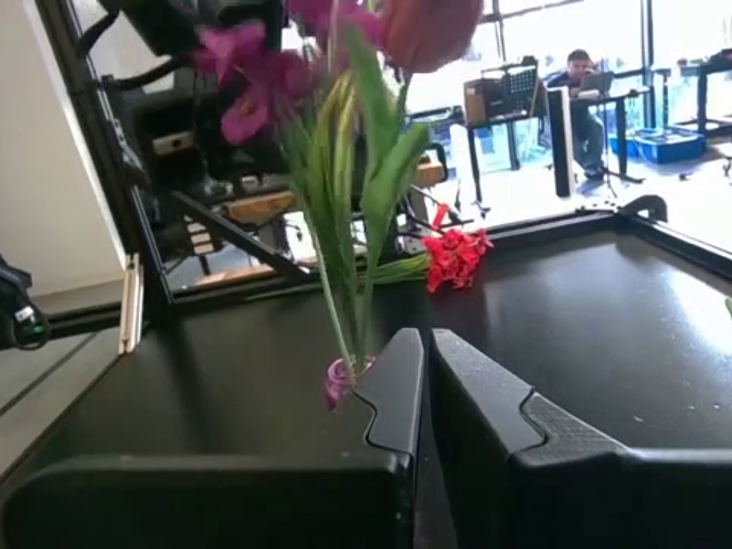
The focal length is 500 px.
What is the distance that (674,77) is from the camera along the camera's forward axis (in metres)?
3.527

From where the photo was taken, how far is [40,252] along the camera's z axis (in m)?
4.076

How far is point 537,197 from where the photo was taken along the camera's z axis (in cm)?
356.8

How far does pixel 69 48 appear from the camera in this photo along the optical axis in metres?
0.672

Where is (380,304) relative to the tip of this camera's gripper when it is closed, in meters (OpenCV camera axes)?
(0.005, 0.021, 0.550)

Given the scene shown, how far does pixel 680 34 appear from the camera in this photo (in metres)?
3.460

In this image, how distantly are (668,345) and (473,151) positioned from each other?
340.5cm

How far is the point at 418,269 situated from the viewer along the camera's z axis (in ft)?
2.240

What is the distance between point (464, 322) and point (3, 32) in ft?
14.869

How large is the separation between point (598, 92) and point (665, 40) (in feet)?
2.045

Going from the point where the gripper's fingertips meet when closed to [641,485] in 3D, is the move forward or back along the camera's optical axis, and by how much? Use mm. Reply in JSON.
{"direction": "back", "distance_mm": 73}

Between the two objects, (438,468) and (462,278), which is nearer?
(438,468)

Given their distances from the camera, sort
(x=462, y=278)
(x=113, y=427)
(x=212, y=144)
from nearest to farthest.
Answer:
1. (x=212, y=144)
2. (x=113, y=427)
3. (x=462, y=278)

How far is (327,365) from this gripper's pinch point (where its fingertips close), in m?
0.438

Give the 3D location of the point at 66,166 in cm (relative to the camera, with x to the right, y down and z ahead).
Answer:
(-234.0, -84.2, 394.7)

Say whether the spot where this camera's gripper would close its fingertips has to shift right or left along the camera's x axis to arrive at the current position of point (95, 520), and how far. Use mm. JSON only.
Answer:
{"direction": "left", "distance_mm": 34}

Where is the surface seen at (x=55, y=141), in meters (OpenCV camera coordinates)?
(-2.392, -1.031, 3.896)

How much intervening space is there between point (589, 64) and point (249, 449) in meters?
3.910

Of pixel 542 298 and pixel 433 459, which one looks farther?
pixel 542 298

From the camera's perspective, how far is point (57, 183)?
13.019 ft

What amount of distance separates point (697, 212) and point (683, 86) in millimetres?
1248

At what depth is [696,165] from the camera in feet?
11.539

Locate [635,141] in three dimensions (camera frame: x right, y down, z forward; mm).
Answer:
(2067, -1024, 3685)

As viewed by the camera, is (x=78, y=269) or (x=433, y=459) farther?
(x=78, y=269)

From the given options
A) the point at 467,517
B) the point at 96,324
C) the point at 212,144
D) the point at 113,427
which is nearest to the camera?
the point at 467,517

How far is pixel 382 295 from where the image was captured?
686 millimetres

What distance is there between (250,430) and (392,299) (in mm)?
280
